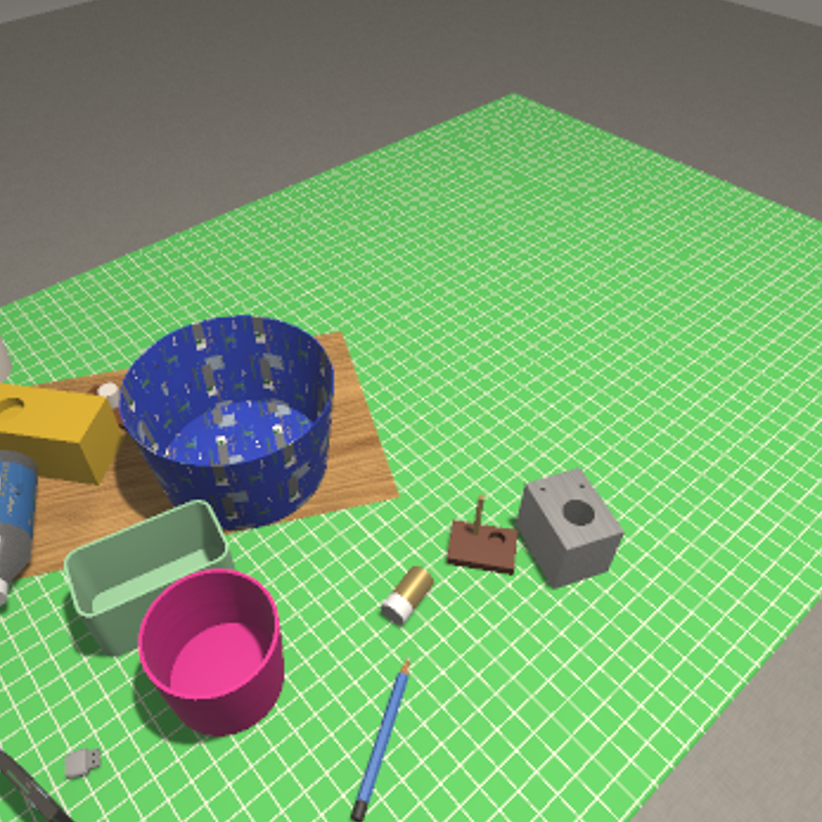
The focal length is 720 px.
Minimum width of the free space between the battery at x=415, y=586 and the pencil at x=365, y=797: 1 inch
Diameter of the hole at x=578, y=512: 1 inch
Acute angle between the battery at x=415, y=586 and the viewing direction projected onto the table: 32°
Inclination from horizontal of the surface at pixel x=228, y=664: 0°
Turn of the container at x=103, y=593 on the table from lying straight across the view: 31°
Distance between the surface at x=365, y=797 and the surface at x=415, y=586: 7 inches
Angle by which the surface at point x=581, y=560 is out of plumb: 0°
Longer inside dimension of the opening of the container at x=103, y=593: 5 inches
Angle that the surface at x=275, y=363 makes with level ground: 83°
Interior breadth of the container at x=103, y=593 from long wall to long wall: 3 inches
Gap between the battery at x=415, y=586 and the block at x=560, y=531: 4 inches
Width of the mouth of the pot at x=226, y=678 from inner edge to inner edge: 4 inches
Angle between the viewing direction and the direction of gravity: 44°
